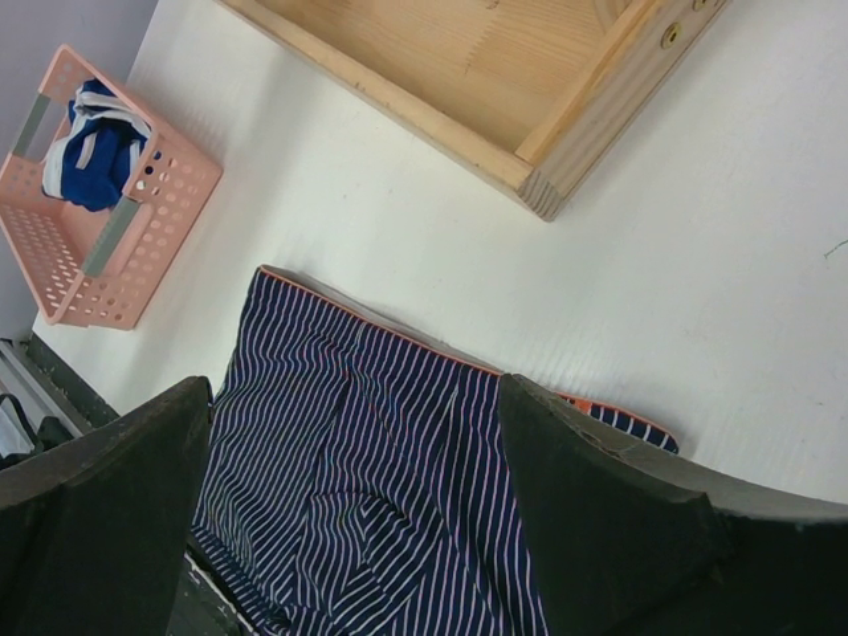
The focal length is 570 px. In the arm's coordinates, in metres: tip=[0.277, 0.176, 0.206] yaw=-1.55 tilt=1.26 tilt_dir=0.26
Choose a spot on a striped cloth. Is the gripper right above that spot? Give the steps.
Striped cloth: at (358, 535)
Going straight down, the gripper lands at: (574, 439)
Offset right in the image: about -0.138 m
Offset up in the image: about -0.052 m
Image right, in the arm's axes = (cos(yaw), sin(yaw)) = (cos(-1.55), sin(-1.55)) = (0.021, -1.000)
Image up, in the arm's axes = (-sin(yaw), cos(yaw)) = (1.000, 0.021)
Move = offset right * image right + offset up * image up = -0.138 * (0.021, -1.000) + (-0.052) * (1.000, 0.021) = (-0.055, 0.137) m
Goal = tip + move = (0.277, 0.176) + (-0.055, 0.137) = (0.222, 0.313) m
Distance to move = sqrt((-0.055)^2 + 0.137^2) = 0.148 m
Lined up (within 0.02 m)? 0.148 >= 0.02, so no
